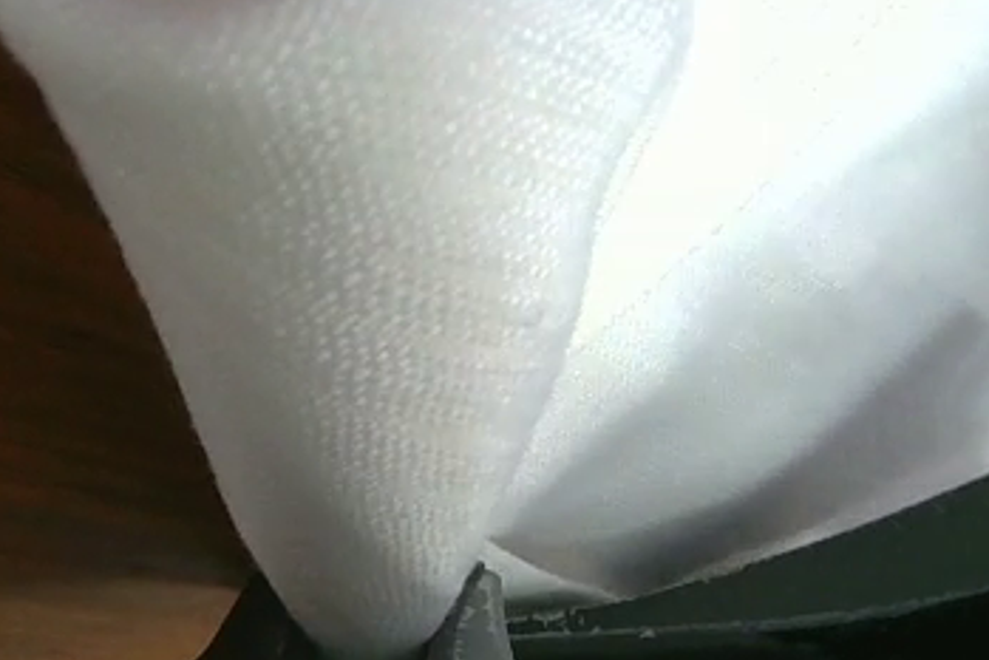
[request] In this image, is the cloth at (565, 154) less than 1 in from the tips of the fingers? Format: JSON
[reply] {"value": false}
